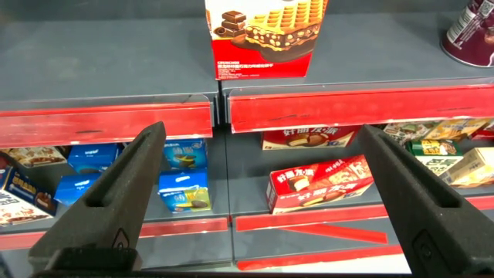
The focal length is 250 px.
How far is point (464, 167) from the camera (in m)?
0.57
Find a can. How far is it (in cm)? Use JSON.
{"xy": [467, 42], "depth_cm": 27.1}
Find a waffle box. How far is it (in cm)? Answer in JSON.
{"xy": [265, 32], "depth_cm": 21.6}
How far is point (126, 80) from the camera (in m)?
0.28
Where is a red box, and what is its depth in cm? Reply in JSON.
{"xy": [304, 186], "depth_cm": 51.1}
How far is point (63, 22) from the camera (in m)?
0.33
